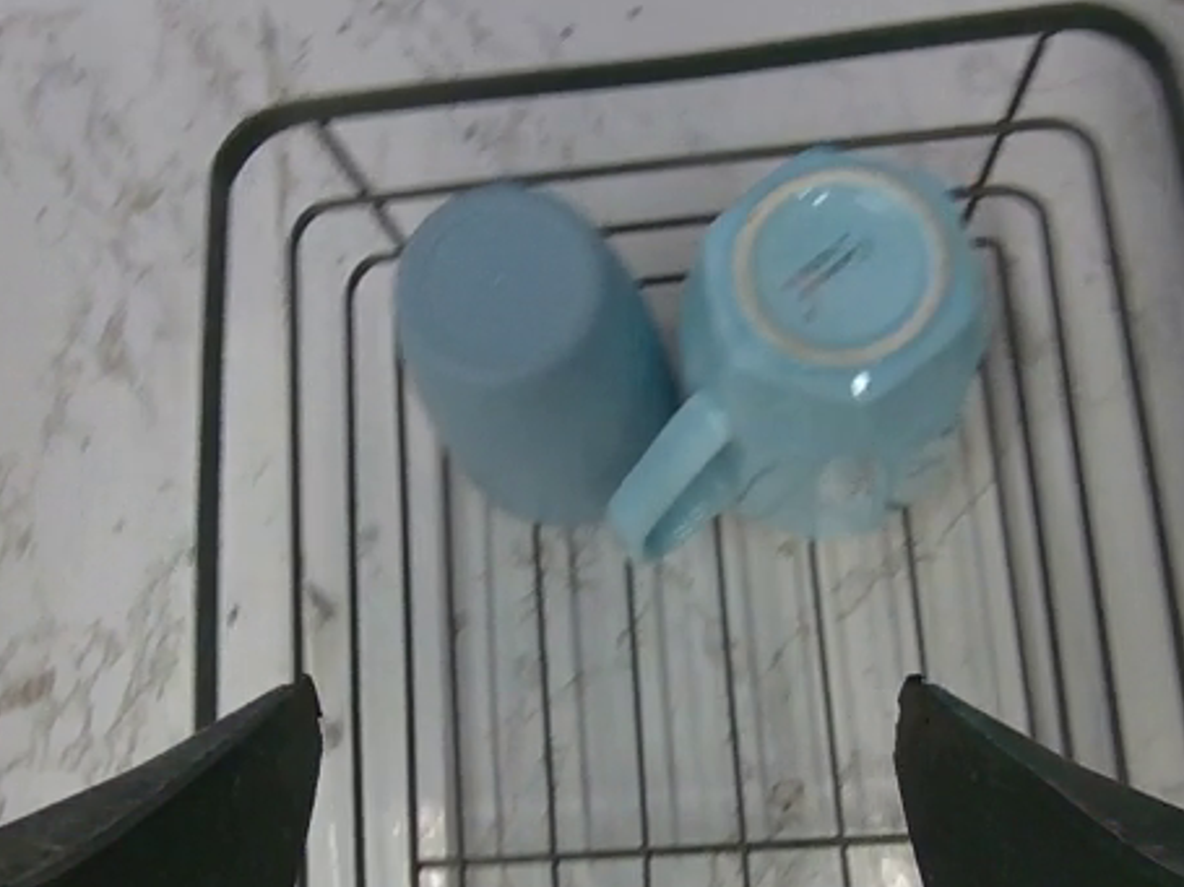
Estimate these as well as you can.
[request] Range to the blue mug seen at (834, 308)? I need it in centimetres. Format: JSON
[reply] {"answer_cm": 22.4}
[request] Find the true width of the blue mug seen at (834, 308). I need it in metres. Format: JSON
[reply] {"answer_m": 0.071}
